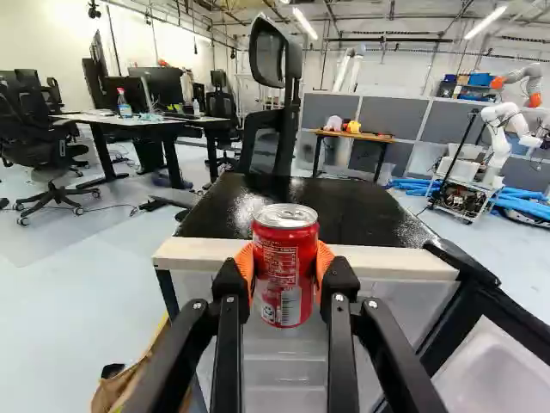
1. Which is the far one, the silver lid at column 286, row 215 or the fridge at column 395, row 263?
Farther: the fridge
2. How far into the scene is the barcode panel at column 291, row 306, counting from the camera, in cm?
The depth is 18.6 centimetres.
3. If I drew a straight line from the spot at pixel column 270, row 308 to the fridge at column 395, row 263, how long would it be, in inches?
It comes to 8.1 inches.
